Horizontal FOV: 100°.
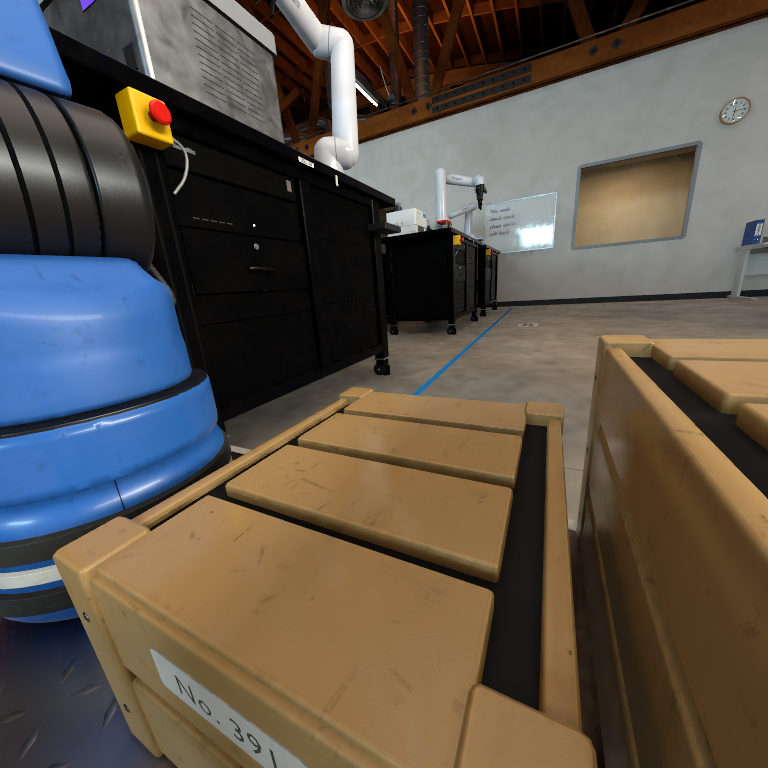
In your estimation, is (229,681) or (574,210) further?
(574,210)

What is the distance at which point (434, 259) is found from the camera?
3.217m

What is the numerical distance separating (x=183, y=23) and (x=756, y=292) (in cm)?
729.5

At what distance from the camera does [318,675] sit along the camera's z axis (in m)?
0.096

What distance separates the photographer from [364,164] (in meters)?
6.834

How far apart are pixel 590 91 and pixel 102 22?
6.792m

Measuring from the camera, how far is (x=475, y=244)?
3974 mm

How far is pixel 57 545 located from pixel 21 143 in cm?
26.6

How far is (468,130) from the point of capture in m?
5.833

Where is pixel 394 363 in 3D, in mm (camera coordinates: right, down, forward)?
(74, -144, 2255)

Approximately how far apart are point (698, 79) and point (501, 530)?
24.576 feet

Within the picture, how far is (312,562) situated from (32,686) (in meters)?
0.252

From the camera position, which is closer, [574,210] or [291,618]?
[291,618]

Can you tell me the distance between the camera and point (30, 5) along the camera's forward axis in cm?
23.0

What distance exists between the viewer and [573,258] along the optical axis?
568.1cm

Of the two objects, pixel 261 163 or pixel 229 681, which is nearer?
pixel 229 681

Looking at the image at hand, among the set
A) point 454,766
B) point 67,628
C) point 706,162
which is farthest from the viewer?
point 706,162

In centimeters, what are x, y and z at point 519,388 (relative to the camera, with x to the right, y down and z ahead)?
(65.5, 2.2, 154.8)

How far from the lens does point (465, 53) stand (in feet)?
33.265

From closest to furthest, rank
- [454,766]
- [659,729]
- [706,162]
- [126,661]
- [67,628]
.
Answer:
[454,766] → [659,729] → [126,661] → [67,628] → [706,162]

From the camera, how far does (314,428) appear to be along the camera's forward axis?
273mm

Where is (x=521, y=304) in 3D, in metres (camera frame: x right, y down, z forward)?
(2.687, -1.554, 6.254)

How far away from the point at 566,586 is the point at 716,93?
7.480 m
